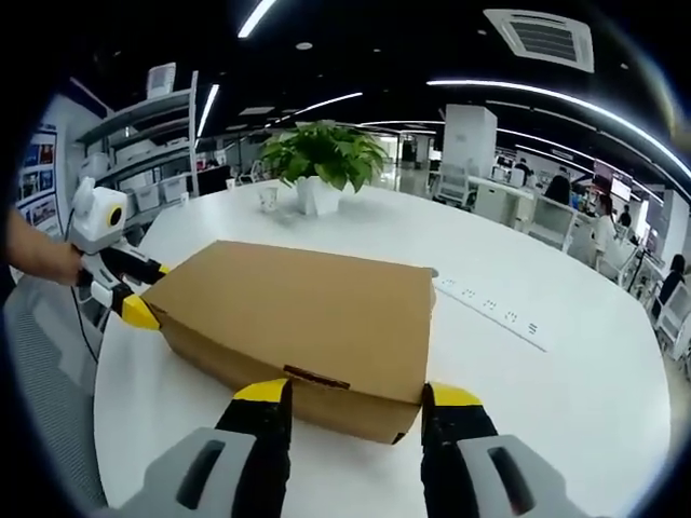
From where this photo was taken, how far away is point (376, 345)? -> 13 cm
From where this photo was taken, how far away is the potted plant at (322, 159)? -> 58 cm
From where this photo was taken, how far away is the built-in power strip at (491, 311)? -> 31 cm
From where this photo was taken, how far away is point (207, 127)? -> 438 cm
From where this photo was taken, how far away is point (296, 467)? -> 13 cm
